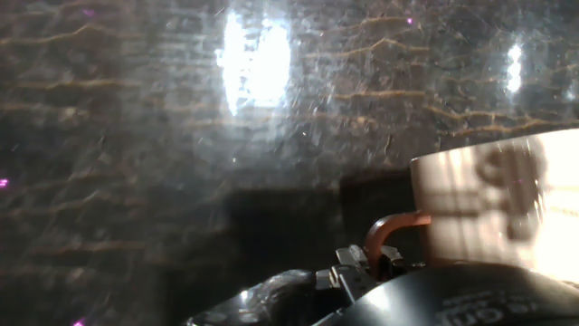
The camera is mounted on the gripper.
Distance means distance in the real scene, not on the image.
[request] How much distance lies between the spot at x=394, y=129 and the spot at x=395, y=90, point to point? A rough figure will do. Say it as you would aloud.
[reply] Four centimetres
[request] Distance of the spot at x=454, y=62 relative to the spot at x=194, y=52? A rough figure will do. Say it as you would aloud.
[reply] Twenty-four centimetres
[request] What's the camera depth reading for the spot at x=18, y=267? A rough figure will do. Say it as you would aloud.
[reply] Thirty-seven centimetres
[request] What's the z-distance of the spot at x=194, y=52 from the camera? A rough figure will do. Say it as you would aloud.
[reply] Thirty-six centimetres
